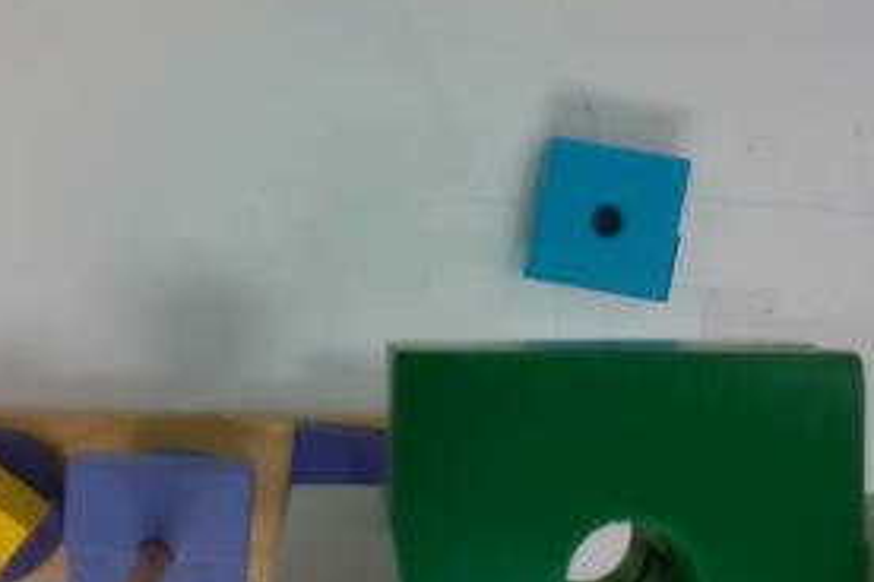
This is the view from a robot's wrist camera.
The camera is 49.4 centimetres above the table.
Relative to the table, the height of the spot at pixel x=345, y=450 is 3.3 centimetres.
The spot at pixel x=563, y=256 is 2.3 centimetres above the table.
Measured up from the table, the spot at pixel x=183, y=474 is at 9.0 centimetres.
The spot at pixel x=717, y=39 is 0.0 centimetres above the table.
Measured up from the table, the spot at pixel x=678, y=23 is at 0.0 centimetres.
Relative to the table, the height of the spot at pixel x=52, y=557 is 3.1 centimetres.
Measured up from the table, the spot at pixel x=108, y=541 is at 9.2 centimetres.
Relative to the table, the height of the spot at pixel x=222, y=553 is 9.0 centimetres.
